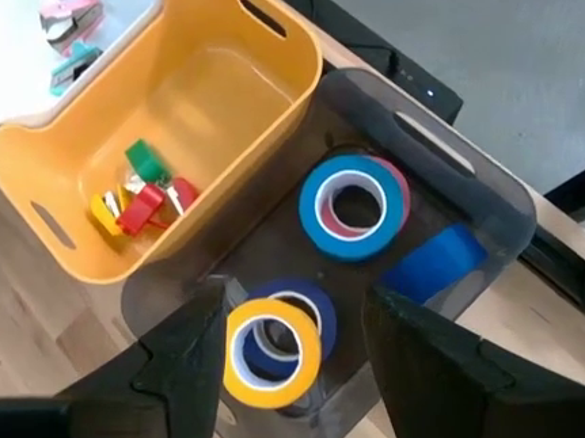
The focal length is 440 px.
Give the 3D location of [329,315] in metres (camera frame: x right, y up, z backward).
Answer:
(0.022, -0.060, -0.274)

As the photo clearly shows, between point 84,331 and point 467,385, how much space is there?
0.320 m

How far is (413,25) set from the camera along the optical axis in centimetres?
131.3

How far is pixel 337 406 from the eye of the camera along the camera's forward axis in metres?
0.284

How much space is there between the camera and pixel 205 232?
11.99 inches

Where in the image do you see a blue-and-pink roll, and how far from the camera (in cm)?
(352,208), 30.2 cm

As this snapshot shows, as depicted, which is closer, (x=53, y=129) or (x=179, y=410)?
(x=179, y=410)

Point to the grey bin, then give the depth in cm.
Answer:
[496,204], 25.1 cm

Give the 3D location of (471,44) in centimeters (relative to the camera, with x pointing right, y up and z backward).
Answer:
(50.2, 49.4, -127.8)

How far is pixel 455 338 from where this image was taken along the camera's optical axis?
0.253 ft

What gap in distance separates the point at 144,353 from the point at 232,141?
28.1 centimetres

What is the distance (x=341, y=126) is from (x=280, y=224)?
8.3 centimetres

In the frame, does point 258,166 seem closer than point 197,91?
Yes

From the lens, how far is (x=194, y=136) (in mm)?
341

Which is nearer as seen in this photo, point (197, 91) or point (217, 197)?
point (217, 197)

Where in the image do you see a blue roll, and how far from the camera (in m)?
(435, 258), 0.241 m

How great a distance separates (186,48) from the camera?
0.344 m

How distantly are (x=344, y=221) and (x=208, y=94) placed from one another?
15.0 cm

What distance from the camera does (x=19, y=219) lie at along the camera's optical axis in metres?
0.349

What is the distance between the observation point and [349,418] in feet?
0.729

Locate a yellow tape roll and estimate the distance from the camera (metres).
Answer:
[272,350], 0.275 metres
